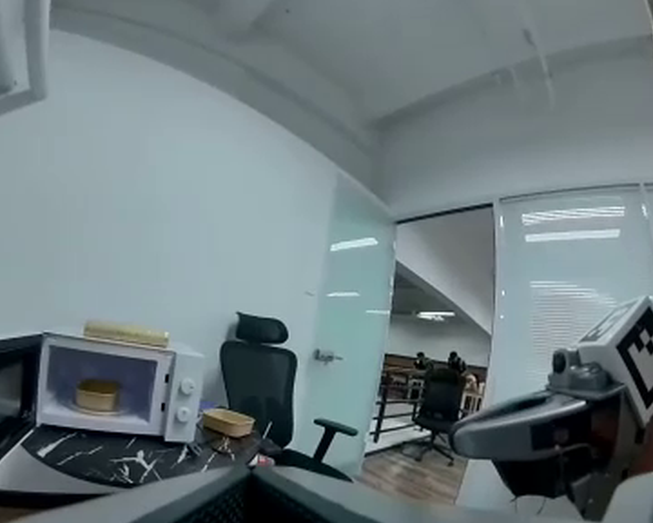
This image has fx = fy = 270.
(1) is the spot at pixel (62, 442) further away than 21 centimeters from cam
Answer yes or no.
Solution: Yes.
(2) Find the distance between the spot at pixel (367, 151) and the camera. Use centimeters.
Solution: 285 centimeters.
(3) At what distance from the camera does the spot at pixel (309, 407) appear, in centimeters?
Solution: 169 centimeters.
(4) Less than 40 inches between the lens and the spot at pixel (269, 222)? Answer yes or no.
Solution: No.
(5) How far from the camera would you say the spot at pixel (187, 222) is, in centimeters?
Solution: 129 centimeters.
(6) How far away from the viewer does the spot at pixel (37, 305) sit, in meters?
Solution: 0.71 meters.
